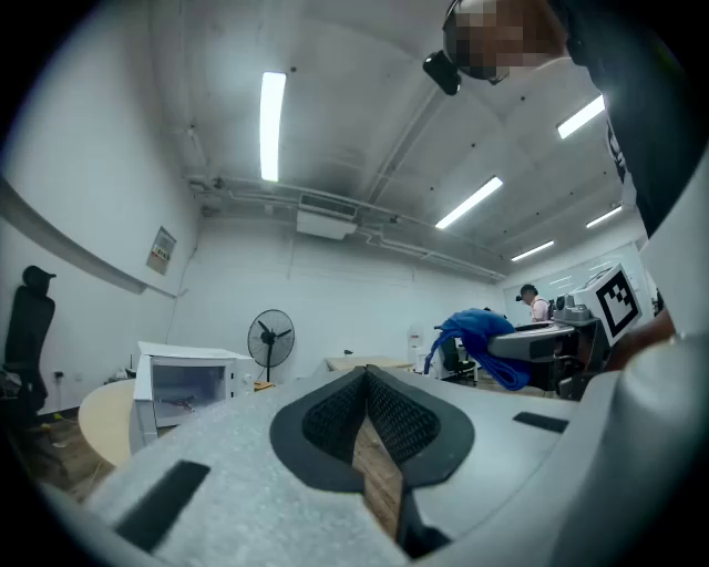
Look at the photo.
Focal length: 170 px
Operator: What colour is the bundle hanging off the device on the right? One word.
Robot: Blue
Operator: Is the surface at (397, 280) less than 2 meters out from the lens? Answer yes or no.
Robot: No
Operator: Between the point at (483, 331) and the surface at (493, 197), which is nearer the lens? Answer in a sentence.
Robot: That would be the point at (483, 331).
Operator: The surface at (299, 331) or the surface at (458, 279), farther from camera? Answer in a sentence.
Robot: The surface at (458, 279) is the farther one.
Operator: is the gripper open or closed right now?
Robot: Partly open, tips together
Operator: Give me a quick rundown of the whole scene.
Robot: It's an indoor room with white walls, strip lights on the ceiling and a wall-mounted unit up high. There's a white open-fronted box on the left, a standing fan near the back wall, and a blue bundle held by another device on the right. One person is close by at the upper right and another is further back.
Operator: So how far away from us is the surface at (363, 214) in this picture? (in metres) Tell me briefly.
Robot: About 2.99 meters.
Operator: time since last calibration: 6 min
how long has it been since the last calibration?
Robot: It has been 6 minutes since the last calibration.
